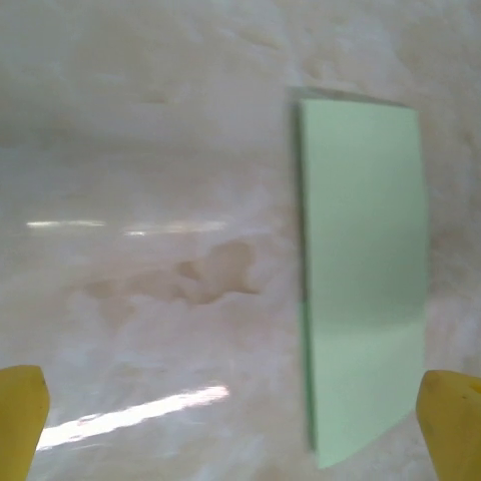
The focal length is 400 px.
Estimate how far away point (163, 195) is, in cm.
15.8
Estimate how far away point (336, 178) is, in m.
0.209
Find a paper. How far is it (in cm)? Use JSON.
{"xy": [361, 292], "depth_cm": 22.9}
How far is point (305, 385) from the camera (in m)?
0.211
